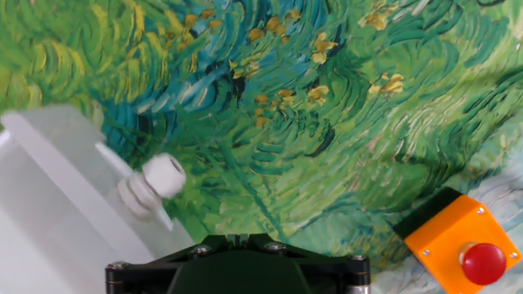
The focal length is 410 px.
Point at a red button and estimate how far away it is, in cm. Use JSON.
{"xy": [485, 258], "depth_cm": 36.7}
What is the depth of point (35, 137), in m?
0.237
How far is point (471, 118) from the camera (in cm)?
43.2
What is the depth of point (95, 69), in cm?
41.1
